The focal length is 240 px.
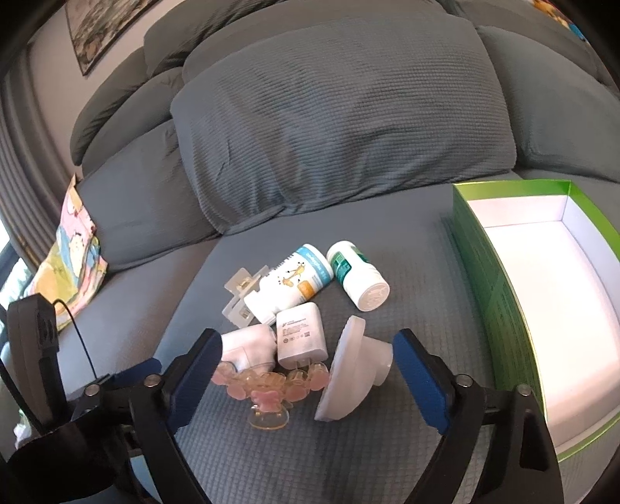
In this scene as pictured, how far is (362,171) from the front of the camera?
1.209 feet

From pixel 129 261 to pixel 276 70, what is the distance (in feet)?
2.031

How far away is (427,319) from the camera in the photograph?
20.0 cm

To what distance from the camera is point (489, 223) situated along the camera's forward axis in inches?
9.26

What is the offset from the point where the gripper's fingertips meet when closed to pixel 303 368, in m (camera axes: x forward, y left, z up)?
(0.082, 0.005, -0.060)

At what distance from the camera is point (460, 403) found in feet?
0.187

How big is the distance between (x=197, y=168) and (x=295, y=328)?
0.379 metres

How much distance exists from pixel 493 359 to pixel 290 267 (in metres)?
0.217

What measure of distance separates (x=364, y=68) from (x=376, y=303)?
342 mm

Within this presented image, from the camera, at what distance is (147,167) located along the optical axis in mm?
456

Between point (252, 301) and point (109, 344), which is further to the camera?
point (109, 344)

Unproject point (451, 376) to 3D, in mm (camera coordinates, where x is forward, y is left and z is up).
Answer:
(70, -53, -41)

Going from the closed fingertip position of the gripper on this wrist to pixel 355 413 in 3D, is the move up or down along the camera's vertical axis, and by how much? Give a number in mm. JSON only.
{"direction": "down", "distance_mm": 82}

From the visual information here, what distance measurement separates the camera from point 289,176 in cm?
39.8

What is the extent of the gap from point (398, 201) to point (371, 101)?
16.8cm

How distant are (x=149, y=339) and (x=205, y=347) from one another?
356 mm

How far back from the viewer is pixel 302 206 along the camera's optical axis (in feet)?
1.432

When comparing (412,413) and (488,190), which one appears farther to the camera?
(488,190)

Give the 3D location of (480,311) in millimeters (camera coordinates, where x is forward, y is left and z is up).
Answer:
(180, -164, -43)

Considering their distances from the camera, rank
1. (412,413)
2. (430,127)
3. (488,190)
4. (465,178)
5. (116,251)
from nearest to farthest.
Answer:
(412,413)
(488,190)
(430,127)
(465,178)
(116,251)

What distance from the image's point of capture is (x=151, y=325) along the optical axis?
0.364 meters

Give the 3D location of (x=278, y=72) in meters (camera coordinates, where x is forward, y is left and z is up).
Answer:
(0.298, 0.048, 0.317)

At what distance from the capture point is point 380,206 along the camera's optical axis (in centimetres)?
36.6

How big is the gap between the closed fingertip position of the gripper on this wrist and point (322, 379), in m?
0.064

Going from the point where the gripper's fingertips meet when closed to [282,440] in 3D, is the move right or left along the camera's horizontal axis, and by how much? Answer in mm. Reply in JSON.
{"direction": "left", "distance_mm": 22}

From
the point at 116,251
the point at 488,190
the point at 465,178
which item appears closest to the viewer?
the point at 488,190

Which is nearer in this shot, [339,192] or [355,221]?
[355,221]
